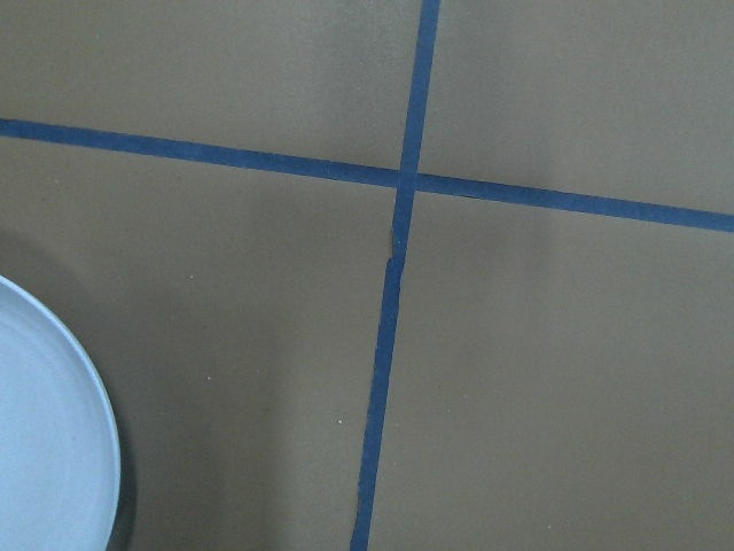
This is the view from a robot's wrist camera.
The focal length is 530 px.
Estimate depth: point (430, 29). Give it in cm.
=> I'd estimate 29.9 cm.
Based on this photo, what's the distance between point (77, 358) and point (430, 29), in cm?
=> About 26.3 cm.
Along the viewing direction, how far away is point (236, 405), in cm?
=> Approximately 30.2 cm.
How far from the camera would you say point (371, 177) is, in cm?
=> Roughly 30.1 cm from the viewpoint.
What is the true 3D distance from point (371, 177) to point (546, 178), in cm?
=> Roughly 10.1 cm in a straight line.
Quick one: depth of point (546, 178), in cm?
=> Approximately 30.4 cm.
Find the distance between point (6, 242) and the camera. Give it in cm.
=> Somewhere near 29.4 cm.
